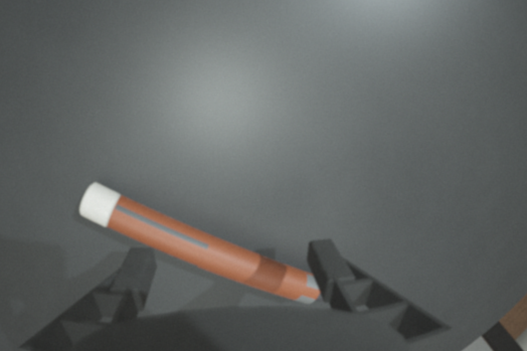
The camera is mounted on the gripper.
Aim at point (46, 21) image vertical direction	Up.
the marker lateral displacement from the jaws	1.5 cm to the left.
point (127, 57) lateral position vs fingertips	4.4 cm to the left.
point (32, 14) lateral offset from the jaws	9.4 cm to the left.
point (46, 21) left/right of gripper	Left.
